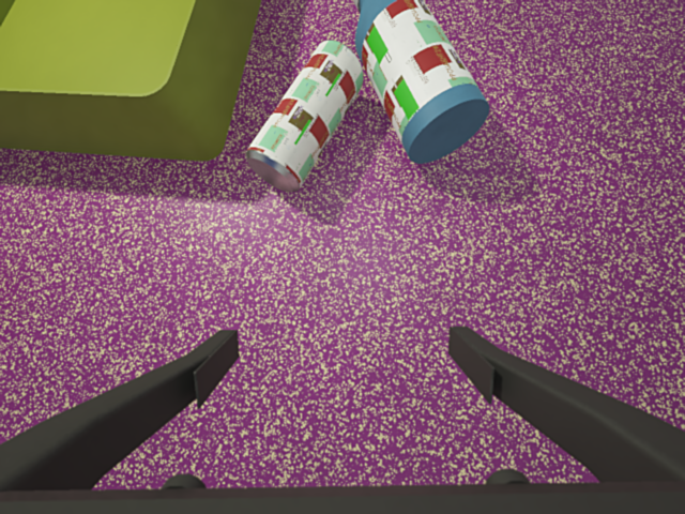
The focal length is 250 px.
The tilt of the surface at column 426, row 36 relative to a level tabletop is 3 deg.
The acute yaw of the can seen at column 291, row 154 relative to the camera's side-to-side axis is 62 deg.
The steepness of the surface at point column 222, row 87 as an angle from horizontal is 90 deg.
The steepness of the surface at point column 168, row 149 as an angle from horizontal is 90 deg.
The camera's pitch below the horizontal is 76 deg.
